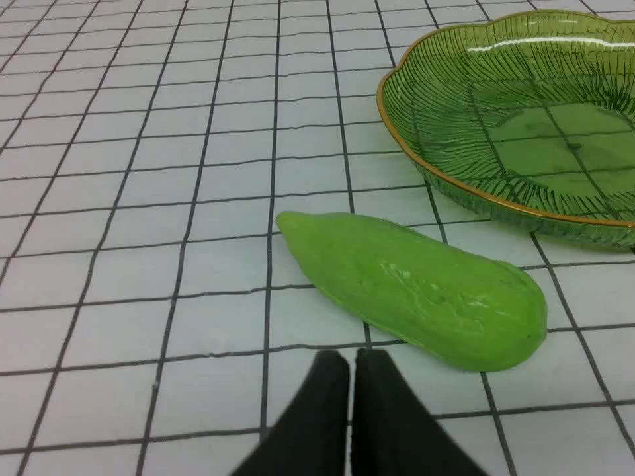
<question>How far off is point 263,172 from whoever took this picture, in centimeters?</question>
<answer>Depth: 38.5 cm.</answer>
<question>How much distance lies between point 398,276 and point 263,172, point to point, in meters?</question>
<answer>They're about 0.161 m apart.</answer>
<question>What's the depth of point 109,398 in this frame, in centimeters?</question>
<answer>It's about 26.3 cm away.</answer>
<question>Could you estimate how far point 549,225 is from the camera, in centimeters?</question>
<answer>Point 549,225 sits about 28.7 cm away.</answer>
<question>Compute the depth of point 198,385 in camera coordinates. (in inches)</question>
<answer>Somewhere near 10.4 in.</answer>
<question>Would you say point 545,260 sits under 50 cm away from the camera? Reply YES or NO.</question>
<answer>YES.</answer>
